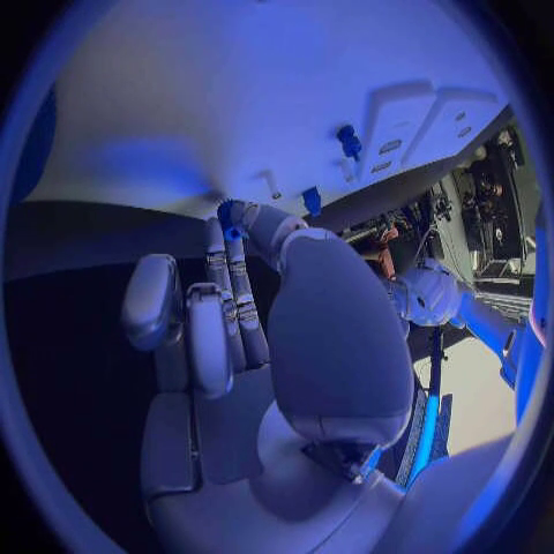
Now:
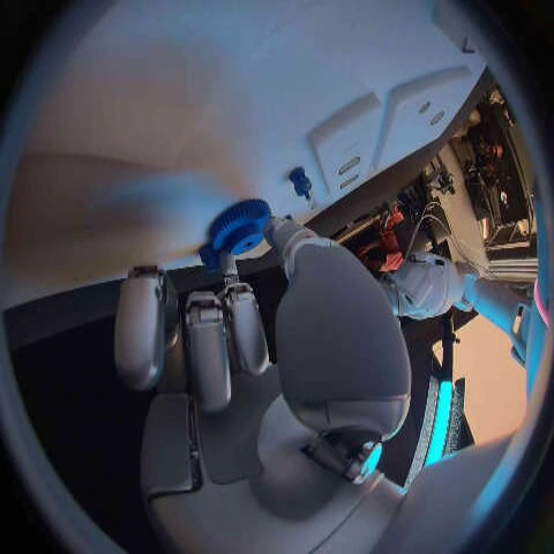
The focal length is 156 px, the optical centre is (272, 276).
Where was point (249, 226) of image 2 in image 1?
moved
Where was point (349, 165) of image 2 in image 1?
[390, 146]
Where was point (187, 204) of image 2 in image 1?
[231, 106]
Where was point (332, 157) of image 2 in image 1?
[384, 128]
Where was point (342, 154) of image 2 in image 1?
[391, 129]
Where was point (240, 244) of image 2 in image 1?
moved
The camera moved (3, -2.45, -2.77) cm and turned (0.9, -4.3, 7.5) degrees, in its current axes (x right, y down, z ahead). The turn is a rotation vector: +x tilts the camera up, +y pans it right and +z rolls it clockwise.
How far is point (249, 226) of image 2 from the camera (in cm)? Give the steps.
In image 1: it moved, so can't triangulate
Depth: about 12.8 cm
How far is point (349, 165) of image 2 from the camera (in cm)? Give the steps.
In image 1: (390, 146)
Lens distortion: too large to triangulate
Depth: about 12.2 cm
